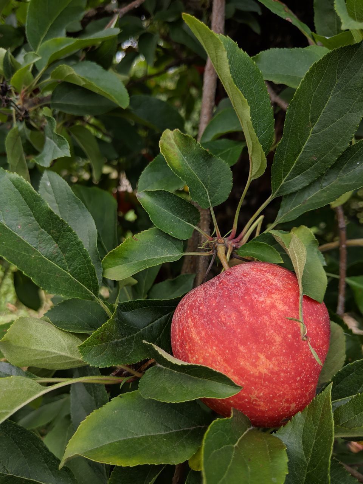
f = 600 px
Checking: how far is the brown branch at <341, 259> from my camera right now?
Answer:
41 centimeters.
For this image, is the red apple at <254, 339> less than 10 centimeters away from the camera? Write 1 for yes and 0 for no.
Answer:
0
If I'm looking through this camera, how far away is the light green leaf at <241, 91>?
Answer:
30 centimeters.
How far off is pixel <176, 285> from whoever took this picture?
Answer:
37 centimeters.
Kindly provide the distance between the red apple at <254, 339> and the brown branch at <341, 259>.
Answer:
16 centimeters.
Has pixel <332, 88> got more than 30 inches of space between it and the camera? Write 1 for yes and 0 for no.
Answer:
0
